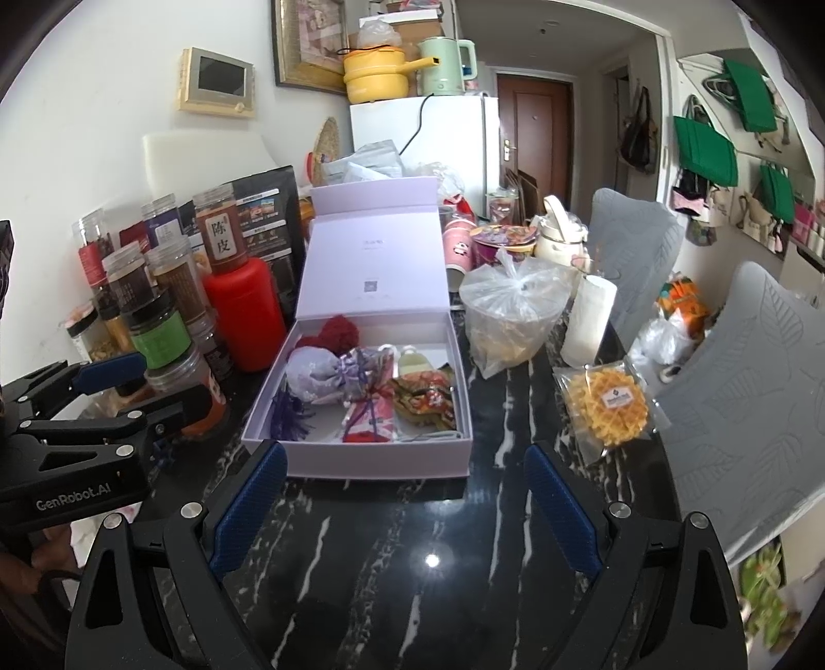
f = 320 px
> Numbering them 1 and 2 from the left in this photo, which gets number 1, the red knitted heart or the paper roll?
The red knitted heart.
> Suppose the frame were flipped horizontally; would the snack wrapper then be leftward of the packed waffle?
No.
> After spinning the image half a turn, is the packed waffle on the left-hand side?
Yes.
> Of right or left, which half of the picture lacks the paper roll?
Left.
